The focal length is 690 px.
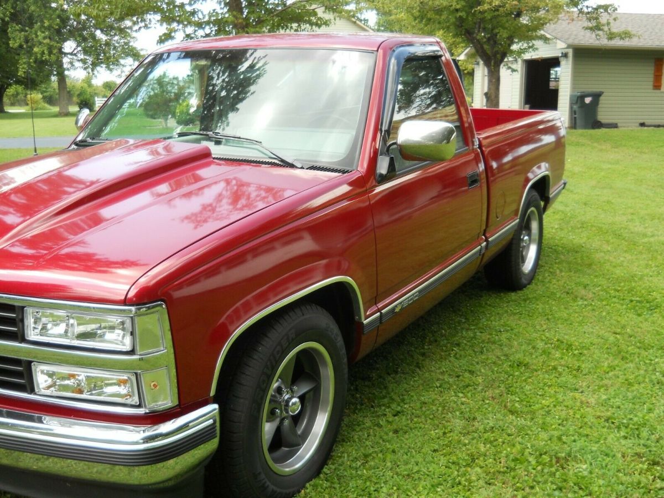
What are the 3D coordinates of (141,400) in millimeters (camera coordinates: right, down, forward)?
(-589, 467, 2121)

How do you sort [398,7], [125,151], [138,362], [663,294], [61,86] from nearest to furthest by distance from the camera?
[138,362] < [125,151] < [663,294] < [398,7] < [61,86]

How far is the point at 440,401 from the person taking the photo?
3744 mm

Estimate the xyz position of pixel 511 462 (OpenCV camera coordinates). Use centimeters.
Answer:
(82, 98, 315)

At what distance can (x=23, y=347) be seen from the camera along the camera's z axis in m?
2.13

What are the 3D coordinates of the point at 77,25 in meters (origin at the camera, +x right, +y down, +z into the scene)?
(-18.87, -16.57, 50.97)

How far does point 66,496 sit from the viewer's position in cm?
223

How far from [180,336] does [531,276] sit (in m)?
4.21

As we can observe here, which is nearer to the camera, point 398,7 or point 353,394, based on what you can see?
point 353,394

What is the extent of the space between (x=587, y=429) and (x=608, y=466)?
330 millimetres

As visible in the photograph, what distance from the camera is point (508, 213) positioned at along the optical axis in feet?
16.2

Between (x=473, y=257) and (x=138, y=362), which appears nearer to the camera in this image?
(x=138, y=362)

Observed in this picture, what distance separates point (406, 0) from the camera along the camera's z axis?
737 inches

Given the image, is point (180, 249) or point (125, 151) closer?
point (180, 249)

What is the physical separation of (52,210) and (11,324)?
1.66 feet

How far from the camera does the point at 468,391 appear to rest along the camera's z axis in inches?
153

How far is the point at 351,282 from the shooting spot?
2.98 metres

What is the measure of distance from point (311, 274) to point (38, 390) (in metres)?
1.06

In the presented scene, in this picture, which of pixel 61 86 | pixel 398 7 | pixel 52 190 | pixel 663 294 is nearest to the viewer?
pixel 52 190

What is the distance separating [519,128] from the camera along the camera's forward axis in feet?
16.8

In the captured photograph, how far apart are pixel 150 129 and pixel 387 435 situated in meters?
2.02

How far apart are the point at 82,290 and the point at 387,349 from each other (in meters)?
2.70

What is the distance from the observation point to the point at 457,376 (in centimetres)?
407
